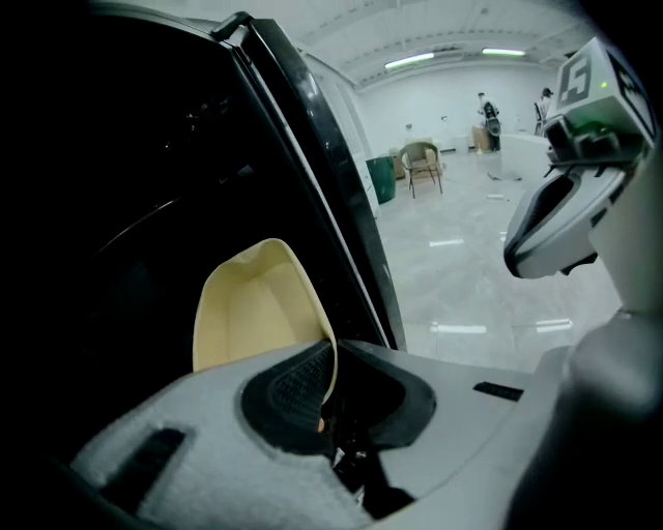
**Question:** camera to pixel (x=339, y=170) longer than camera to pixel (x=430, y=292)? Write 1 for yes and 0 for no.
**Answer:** 0

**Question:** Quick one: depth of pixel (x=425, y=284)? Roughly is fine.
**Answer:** 92 centimetres.

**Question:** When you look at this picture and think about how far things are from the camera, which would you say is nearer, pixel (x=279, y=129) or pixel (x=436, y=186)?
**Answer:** Pixel (x=279, y=129).

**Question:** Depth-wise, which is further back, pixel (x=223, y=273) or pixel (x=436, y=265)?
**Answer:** Pixel (x=436, y=265).

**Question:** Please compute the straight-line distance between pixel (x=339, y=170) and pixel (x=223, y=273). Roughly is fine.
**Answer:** 18 centimetres.

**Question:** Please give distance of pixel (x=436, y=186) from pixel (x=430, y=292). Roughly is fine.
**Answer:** 204 centimetres.

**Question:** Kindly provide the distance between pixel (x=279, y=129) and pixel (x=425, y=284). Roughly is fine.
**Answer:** 107 centimetres.

